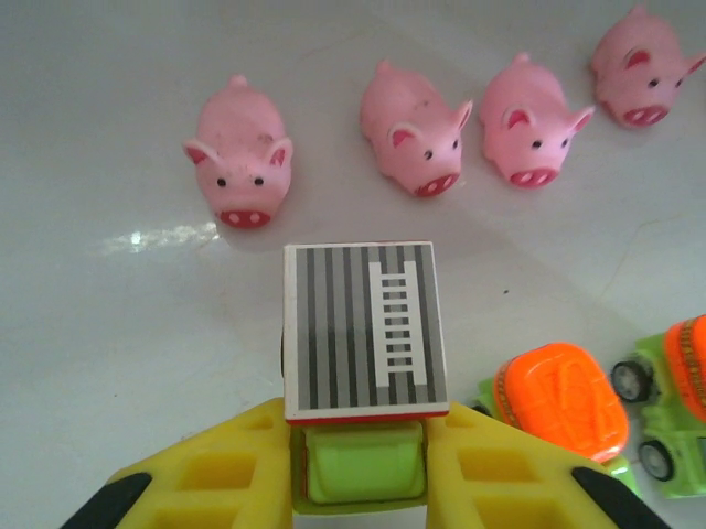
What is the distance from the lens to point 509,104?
0.518 feet

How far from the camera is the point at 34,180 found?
15.2 cm

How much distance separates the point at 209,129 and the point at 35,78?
9.0 cm

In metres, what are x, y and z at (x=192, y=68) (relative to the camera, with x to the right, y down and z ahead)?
(-0.067, -0.081, 0.178)

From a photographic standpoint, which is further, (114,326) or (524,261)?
(524,261)

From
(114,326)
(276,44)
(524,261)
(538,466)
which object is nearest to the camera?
(538,466)

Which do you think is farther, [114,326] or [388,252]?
[114,326]

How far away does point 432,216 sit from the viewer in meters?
0.16

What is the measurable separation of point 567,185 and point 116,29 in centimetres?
19.9

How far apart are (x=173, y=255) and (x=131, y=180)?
0.04 m

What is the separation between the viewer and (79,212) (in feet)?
0.49

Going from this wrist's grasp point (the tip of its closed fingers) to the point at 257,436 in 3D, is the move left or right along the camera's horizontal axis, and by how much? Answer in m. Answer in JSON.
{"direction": "left", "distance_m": 0.018}

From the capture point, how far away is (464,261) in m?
0.15

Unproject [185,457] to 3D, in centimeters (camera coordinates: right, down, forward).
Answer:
(-2.7, 3.1, 6.8)

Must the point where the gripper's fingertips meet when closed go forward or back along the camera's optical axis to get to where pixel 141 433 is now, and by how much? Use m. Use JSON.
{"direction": "forward", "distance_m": 0.030}

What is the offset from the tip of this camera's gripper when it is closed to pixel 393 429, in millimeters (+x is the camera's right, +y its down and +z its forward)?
(5, -7, -20)

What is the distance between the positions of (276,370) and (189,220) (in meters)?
0.06

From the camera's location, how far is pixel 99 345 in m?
0.13

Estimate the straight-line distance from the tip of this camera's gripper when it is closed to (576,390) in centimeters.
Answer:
5.3

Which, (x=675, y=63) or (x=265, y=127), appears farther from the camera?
(x=675, y=63)

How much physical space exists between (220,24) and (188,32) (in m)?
0.01

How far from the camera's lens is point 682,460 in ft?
0.40

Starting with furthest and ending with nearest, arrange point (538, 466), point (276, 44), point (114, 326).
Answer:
point (276, 44), point (114, 326), point (538, 466)

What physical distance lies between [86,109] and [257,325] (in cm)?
11.0

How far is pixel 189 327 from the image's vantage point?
0.448 feet

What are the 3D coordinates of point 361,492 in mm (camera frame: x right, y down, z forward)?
(1, 39, 73)

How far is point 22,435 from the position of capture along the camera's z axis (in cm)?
12.0
